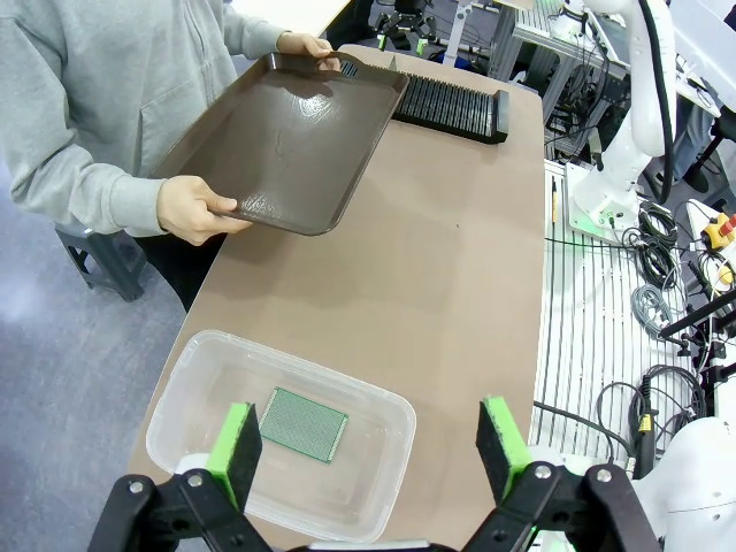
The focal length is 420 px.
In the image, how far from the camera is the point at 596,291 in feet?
2.999

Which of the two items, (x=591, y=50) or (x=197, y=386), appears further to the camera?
(x=591, y=50)

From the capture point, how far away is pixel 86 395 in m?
1.353

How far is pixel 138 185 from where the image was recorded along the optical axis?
0.473m

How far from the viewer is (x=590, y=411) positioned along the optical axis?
76.9cm

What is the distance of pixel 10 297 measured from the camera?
4.887 ft

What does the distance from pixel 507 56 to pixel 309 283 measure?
171.7 centimetres

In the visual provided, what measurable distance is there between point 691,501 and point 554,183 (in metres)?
0.917

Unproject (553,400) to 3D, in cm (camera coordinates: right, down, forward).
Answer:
(38.1, 24.7, 77.5)

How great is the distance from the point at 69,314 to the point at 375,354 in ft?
5.189

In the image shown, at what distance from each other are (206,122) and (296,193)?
0.218 meters

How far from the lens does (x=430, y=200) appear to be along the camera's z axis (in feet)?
2.657

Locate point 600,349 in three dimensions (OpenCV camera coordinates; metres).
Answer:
(0.530, 0.156, 0.841)

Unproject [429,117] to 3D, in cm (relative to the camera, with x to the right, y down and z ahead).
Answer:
(13.9, -37.6, 90.2)

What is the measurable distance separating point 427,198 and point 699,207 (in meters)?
1.030

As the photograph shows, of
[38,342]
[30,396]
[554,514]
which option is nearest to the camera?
[554,514]

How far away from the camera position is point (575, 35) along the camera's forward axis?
4.917ft

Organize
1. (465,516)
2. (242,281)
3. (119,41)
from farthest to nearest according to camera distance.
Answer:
(242,281) → (465,516) → (119,41)

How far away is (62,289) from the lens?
1.548 m

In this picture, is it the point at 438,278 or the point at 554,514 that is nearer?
the point at 554,514

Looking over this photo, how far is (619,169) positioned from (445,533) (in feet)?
2.903

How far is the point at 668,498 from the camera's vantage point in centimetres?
40.3

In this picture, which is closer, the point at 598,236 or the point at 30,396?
the point at 598,236
